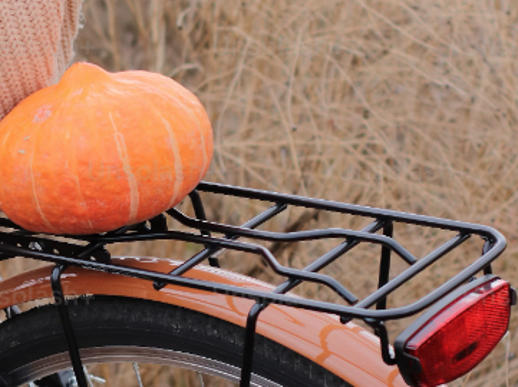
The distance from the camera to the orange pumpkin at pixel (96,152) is 36.6 in.
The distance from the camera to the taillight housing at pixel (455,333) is 32.1 in.
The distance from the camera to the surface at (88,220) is 37.4 in.
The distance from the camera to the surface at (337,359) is 34.7 in.
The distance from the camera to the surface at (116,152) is 36.6 in.
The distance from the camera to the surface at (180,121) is 37.9 in.
